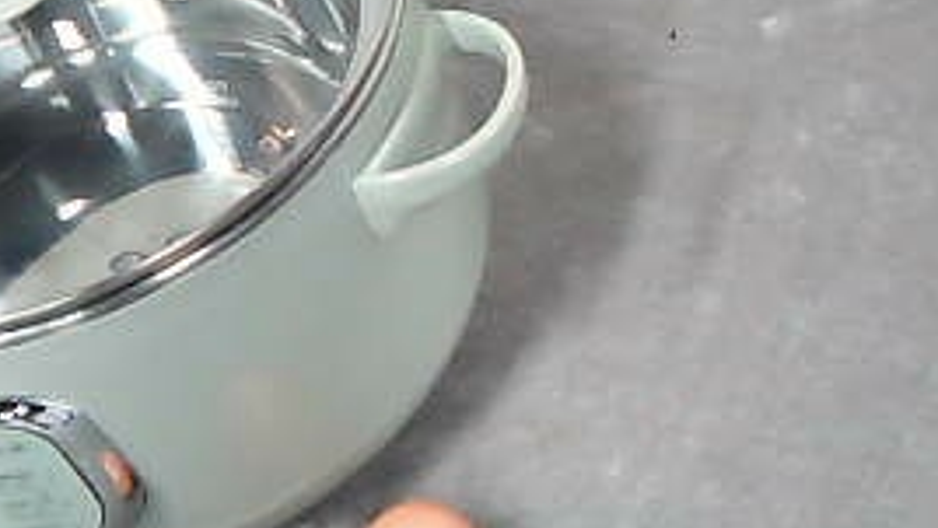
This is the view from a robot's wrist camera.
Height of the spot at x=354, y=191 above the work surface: 11.6 centimeters.
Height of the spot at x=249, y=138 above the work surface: 3.8 centimeters.
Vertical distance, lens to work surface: 42.1 centimeters.
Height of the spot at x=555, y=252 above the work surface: 0.0 centimeters.
